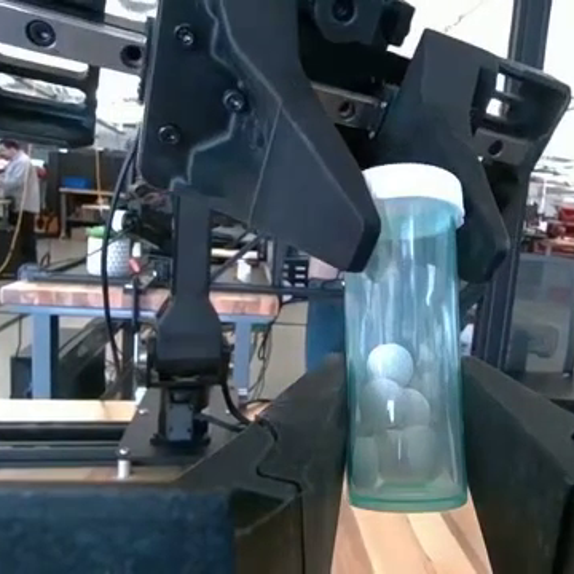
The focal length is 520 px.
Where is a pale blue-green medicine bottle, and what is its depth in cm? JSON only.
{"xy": [407, 444], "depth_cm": 9.0}
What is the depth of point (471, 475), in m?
0.093
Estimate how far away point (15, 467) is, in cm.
52.8
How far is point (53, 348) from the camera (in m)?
1.508
